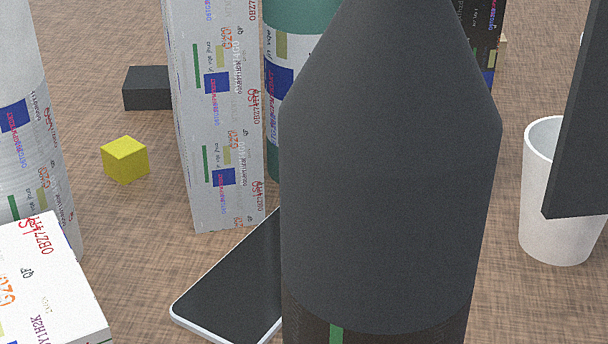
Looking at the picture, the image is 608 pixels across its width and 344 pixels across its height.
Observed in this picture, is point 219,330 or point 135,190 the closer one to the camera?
point 219,330

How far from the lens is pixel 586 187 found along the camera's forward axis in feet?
1.376

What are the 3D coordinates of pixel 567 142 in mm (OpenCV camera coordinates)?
(149, -16, 399)

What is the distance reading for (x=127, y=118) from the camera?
742 mm

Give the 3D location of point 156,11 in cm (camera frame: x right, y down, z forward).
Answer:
(-20.8, -22.7, 99.4)

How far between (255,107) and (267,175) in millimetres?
134

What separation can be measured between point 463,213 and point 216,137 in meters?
0.306

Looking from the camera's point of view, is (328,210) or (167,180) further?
(167,180)

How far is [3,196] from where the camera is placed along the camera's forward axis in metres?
0.474

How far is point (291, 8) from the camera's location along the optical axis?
0.541m

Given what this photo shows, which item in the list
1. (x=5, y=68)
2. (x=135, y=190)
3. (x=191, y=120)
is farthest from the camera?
(x=135, y=190)

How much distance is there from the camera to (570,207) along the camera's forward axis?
16.80 inches

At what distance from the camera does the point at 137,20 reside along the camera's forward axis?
0.966m

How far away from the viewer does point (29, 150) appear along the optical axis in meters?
0.471

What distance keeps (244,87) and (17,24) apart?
0.525 feet

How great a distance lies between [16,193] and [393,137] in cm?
32.8

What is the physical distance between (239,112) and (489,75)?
0.633 feet

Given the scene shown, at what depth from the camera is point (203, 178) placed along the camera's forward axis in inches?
21.83

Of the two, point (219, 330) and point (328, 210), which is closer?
point (328, 210)

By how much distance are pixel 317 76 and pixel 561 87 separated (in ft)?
2.041

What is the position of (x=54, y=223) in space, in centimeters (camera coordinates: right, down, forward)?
(-16.7, 3.4, 47.4)

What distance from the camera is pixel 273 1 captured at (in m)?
0.547

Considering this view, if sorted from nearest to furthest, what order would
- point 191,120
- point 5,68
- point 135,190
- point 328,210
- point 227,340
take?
point 328,210, point 5,68, point 227,340, point 191,120, point 135,190
